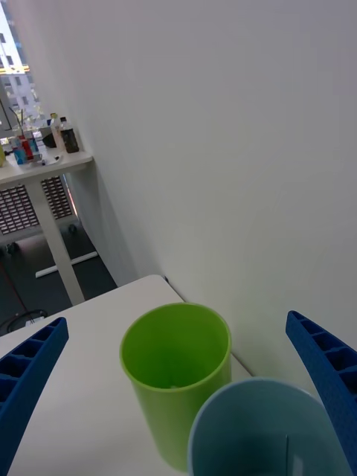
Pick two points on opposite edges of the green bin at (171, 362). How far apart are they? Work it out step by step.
Actual size ≈ 13.5 cm
Edge pixels: (140, 402), (229, 364)
Apparent size = √((229 - 140)² + (402 - 364)²) = 97 px
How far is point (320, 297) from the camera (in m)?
0.376
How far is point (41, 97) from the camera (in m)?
2.566
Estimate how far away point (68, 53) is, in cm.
115.0
